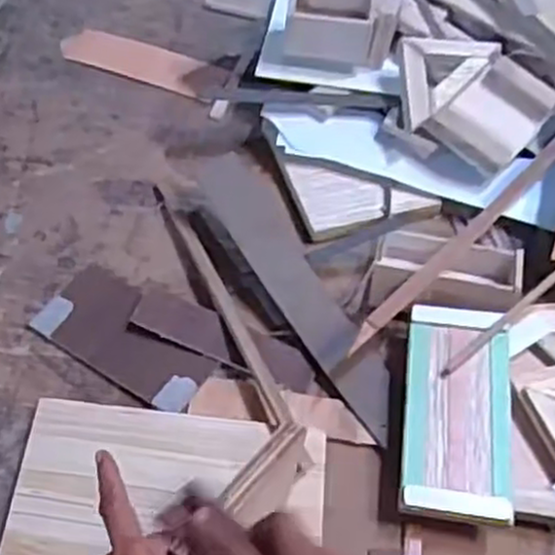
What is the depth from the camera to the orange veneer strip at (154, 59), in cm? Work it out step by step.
Opposite edges: (64, 38), (220, 87)
Physical size parallel to the image plane ~ 19.0 cm
Apparent size = sqrt((220 - 64)**2 + (87 - 38)**2) = 164 px
Focal length ~ 760 px
Depth = focal length * physical size / apparent size = 760 * 19.0 / 164 = 88.0 cm
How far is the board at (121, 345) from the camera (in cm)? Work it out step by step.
Opposite edges: (56, 296), (195, 391)
Physical size parallel to the image plane ~ 15.0 cm
Apparent size = sqrt((195 - 56)**2 + (391 - 296)**2) = 168 px
Depth = focal length * physical size / apparent size = 760 * 15.0 / 168 = 67.9 cm
